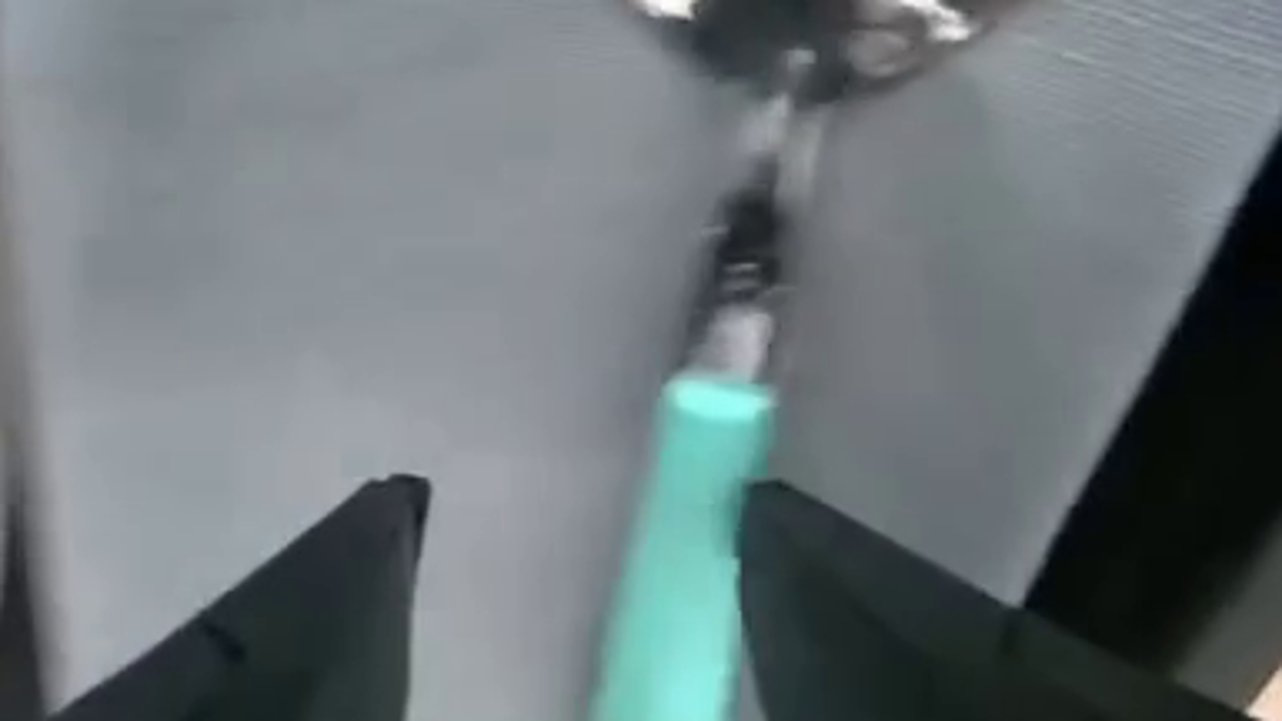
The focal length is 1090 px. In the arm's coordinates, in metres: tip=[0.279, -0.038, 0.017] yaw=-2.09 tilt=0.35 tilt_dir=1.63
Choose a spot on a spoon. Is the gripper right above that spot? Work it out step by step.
Spoon: at (719, 478)
Going straight down, the gripper lands at: (632, 435)
Gap right in the picture: about 0.011 m
Gap up in the picture: about 0.004 m
Picture right, in the arm's axes = (cos(yaw), sin(yaw)) = (cos(-2.09), sin(-2.09)) = (-0.496, -0.868)
Picture up, in the arm's axes = (-sin(yaw), cos(yaw)) = (0.868, -0.496)
Move = gap right * picture right + gap up * picture up = 0.011 * (-0.496, -0.868) + 0.004 * (0.868, -0.496) = (-0.002, -0.012) m
Goal = tip + move = (0.279, -0.038) + (-0.002, -0.012) = (0.277, -0.050) m
Length of the move = sqrt((-0.002)^2 + (-0.012)^2) = 0.012 m
Lined up (within 0.02 m)? 0.012 < 0.02, so yes
